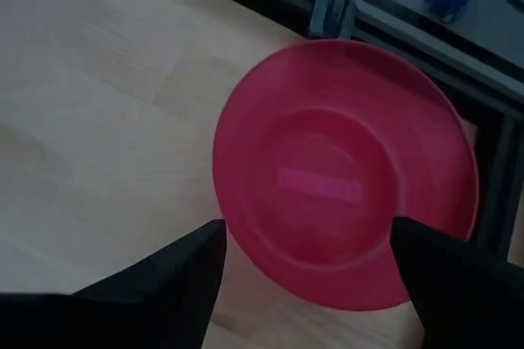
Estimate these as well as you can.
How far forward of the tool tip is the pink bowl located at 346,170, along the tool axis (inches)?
2.7 inches

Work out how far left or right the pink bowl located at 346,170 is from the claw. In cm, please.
2.7 centimeters right

